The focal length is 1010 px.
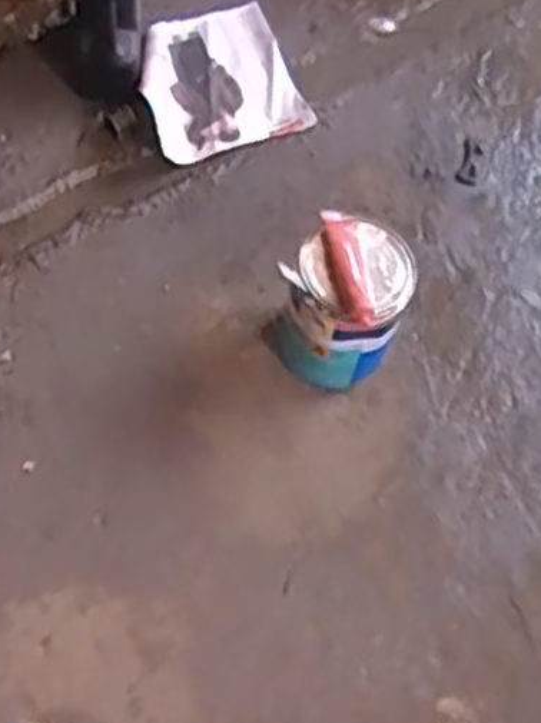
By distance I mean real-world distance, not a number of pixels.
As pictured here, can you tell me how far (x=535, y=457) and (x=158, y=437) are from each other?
1.761ft

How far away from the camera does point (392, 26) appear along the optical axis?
1728 millimetres

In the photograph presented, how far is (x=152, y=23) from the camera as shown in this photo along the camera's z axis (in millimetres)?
1644

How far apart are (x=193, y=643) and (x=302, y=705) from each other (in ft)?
0.524

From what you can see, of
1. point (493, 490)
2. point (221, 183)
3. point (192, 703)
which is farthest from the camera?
point (221, 183)

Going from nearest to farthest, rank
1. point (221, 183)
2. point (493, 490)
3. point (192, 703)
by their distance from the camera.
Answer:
point (192, 703) → point (493, 490) → point (221, 183)

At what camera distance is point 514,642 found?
4.436ft

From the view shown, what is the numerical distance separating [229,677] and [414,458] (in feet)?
1.301

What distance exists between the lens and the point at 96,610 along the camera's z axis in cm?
133.2

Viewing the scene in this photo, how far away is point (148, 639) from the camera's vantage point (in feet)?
4.354

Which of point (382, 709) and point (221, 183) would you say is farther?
point (221, 183)

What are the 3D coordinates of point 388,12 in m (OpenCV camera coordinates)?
(0.201, -0.597, 1.742)

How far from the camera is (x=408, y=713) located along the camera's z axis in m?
1.307

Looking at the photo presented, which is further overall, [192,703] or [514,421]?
[514,421]

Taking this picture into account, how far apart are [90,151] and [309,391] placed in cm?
51.6

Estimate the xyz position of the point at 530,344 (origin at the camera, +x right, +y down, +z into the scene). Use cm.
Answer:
(38.6, -2.5, 153.3)

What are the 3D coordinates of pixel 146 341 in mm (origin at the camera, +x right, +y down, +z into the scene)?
(-181, -29, 1463)

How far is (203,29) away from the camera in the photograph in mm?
1687

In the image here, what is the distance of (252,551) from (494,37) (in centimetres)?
96.1

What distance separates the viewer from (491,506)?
4.667ft

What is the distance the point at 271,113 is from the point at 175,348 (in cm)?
44.1

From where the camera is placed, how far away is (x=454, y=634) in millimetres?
1356

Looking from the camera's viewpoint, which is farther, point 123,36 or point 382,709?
point 123,36
